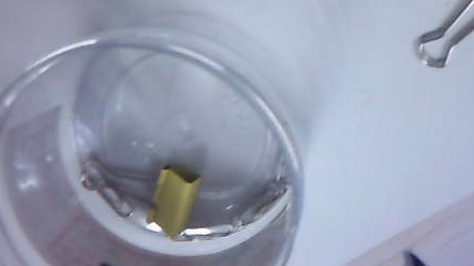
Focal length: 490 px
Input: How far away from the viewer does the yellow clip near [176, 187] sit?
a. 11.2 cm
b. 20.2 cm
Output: b
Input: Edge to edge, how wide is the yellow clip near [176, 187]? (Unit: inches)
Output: 0.7 in
